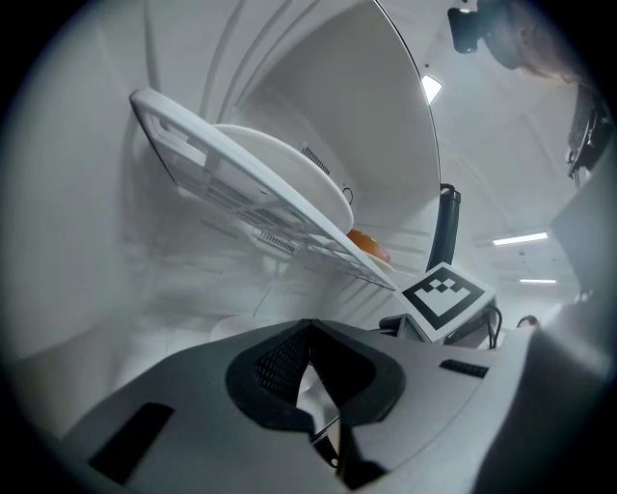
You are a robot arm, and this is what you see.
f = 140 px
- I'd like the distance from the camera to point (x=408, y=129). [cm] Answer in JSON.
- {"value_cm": 16.6}
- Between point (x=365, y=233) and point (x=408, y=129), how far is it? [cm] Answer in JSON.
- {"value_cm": 23.6}
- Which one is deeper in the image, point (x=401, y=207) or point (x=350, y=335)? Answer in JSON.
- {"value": "point (x=401, y=207)"}
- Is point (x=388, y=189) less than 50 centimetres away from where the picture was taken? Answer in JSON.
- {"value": true}
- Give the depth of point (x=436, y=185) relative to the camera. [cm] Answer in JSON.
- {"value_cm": 23.7}
